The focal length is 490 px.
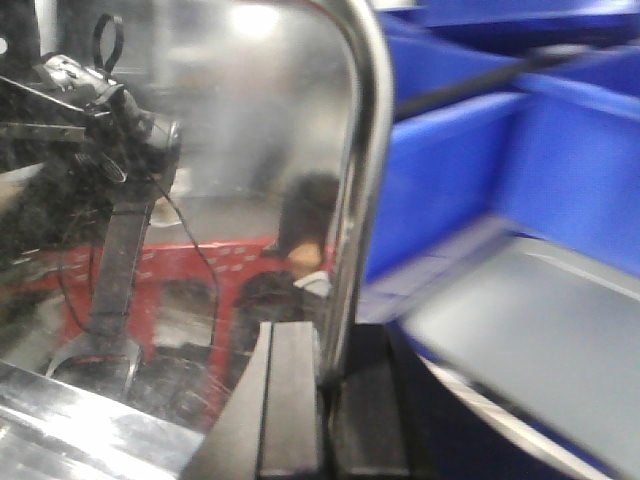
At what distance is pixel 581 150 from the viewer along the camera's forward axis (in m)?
0.52

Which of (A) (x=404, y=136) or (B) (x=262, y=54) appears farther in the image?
(A) (x=404, y=136)

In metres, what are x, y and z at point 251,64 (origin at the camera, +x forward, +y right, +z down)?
(0.282, -0.038, -0.091)

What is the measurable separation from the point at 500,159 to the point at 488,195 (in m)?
0.05

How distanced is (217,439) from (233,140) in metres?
0.38

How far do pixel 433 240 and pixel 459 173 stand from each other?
0.265ft

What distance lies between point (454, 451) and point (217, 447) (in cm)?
3.6

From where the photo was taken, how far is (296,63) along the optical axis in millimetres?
115

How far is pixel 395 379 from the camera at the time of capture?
0.09 metres

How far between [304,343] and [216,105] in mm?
332

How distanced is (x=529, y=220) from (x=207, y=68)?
52.6cm

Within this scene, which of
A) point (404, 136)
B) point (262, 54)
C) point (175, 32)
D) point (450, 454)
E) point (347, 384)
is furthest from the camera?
point (404, 136)

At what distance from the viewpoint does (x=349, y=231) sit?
10.4 cm

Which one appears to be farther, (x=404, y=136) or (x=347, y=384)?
(x=404, y=136)

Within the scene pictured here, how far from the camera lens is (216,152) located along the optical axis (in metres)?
0.46

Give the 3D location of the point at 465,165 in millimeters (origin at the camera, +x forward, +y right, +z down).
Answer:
(541, 160, -65)

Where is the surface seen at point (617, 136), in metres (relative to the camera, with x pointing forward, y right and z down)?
(0.484, 0.290, -0.086)

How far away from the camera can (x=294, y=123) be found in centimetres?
27.1

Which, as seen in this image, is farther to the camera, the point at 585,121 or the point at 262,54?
the point at 585,121

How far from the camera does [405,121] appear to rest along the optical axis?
0.46m

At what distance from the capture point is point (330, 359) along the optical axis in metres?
0.10

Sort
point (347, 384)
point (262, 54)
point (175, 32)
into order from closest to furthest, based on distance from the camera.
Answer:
point (347, 384) < point (262, 54) < point (175, 32)

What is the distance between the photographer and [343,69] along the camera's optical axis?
0.10m
